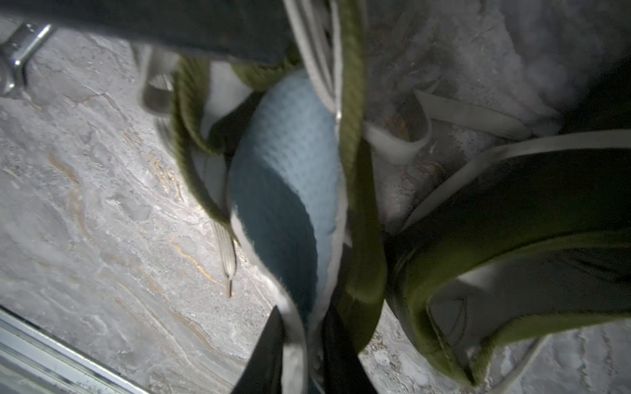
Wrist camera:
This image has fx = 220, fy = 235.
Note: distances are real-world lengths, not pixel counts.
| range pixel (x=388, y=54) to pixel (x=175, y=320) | 264 mm |
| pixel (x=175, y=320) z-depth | 202 mm |
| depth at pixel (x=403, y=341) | 192 mm |
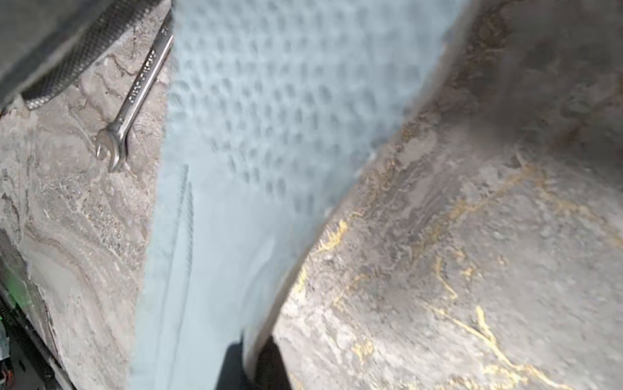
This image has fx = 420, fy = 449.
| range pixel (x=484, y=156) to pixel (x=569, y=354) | 66 mm |
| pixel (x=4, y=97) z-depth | 65 mm |
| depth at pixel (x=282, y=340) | 224 mm |
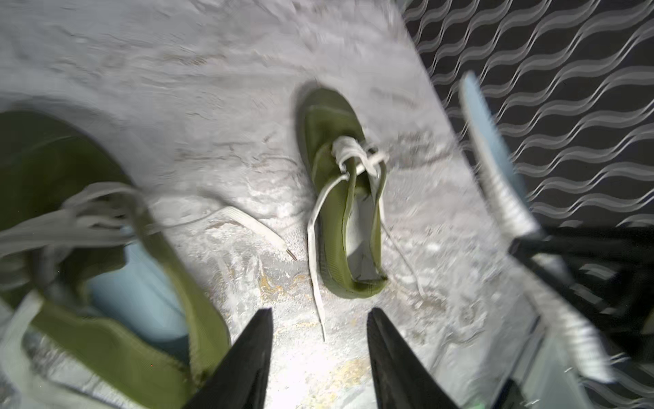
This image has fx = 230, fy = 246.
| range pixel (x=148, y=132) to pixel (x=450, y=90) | 586 mm |
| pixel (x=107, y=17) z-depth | 244 mm |
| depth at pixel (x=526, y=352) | 428 mm |
